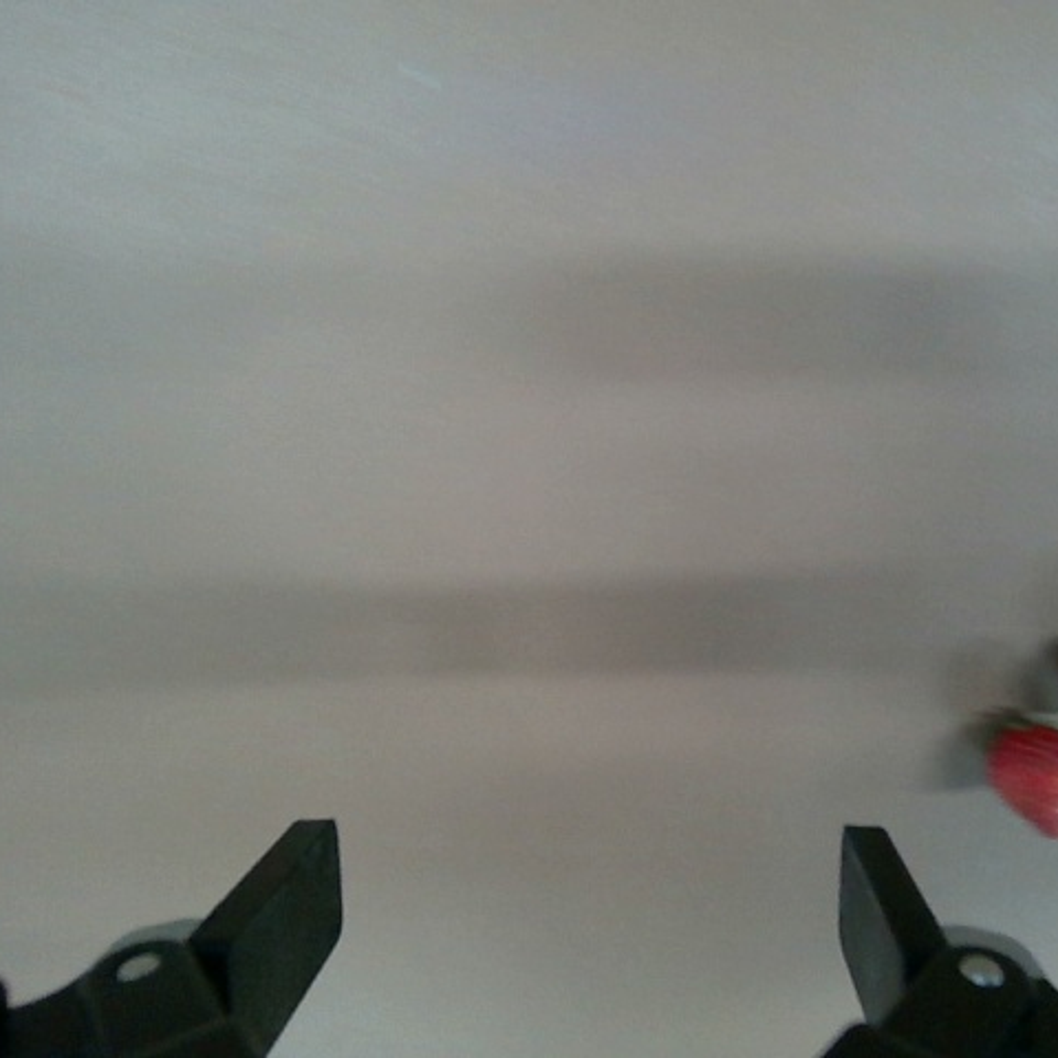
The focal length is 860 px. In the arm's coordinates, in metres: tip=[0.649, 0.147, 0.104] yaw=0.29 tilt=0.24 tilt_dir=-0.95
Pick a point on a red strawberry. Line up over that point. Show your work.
Red strawberry: pixel (1034, 759)
Where the gripper would land: (588, 609)
Gap right in the image ≈ 0.142 m
Gap up in the image ≈ -0.053 m
Image right, in the arm's axes = (cos(yaw), sin(yaw)) = (cos(0.29), sin(0.29)) = (0.958, 0.286)
Image up, in the arm's axes = (-sin(yaw), cos(yaw)) = (-0.286, 0.958)
Move = gap right × image right + gap up × image up = 0.142 × (0.958, 0.286) + (-0.053) × (-0.286, 0.958) = (0.151, -0.010) m
Goal = tip + move = (0.649, 0.147) + (0.151, -0.010) = (0.800, 0.137) m
Length of the move = √(0.151² + (-0.010)²) = 0.151 m
Lined up to begin with (within 0.02 m)? 0.151 ≥ 0.02, so no
